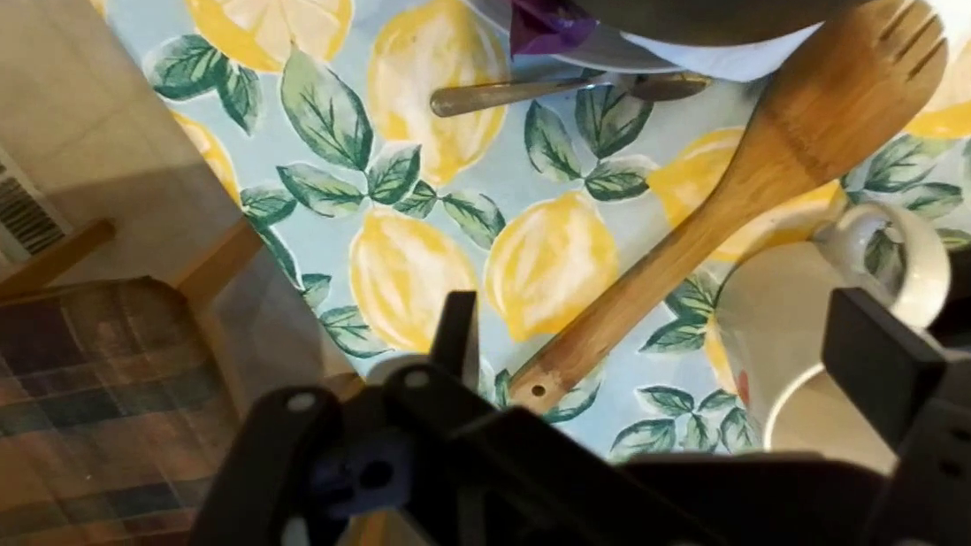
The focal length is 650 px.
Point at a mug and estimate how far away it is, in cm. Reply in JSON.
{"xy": [771, 312], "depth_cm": 27.8}
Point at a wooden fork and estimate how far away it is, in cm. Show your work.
Position in the image: (714, 211)
Endpoints: (511, 382), (936, 13)
Size in the image = √((936 − 511)² + (382 − 13)²) = 563 px
Actual size ≈ 26.7 cm
Depth = focal length × actual size / size in the image = 650 × 26.7 / 563 = 30.8 cm
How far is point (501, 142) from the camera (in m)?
0.312
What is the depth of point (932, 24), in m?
0.271
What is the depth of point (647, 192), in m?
0.312
